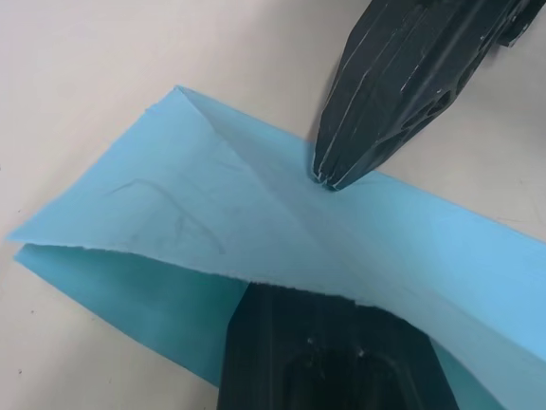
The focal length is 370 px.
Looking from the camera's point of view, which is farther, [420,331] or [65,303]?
[65,303]

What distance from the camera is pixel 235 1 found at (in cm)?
12.4

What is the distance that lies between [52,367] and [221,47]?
0.097 metres

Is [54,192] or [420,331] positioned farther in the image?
[54,192]

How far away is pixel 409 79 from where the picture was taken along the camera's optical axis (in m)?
0.082

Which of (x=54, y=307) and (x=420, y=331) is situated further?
(x=54, y=307)

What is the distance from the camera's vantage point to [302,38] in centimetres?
11.6

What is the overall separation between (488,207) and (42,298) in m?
0.113

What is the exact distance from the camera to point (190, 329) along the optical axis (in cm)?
8.0

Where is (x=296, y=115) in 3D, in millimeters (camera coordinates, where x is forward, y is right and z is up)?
(104, 7, 25)

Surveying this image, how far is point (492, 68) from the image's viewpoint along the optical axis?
11.3 cm

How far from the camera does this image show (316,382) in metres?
0.056

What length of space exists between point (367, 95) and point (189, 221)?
51 millimetres

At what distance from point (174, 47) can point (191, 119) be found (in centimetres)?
2.8

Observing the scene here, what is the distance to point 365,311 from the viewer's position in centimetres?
6.2

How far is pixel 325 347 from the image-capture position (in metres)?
0.057

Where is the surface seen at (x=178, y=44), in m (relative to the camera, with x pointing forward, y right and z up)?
(0.118, -0.030, 0.051)

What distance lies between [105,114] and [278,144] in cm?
4.9

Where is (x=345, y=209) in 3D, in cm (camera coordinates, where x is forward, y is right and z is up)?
(9.8, 1.9, -0.1)

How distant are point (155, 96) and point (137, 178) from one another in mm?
27

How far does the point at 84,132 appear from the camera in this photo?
102mm
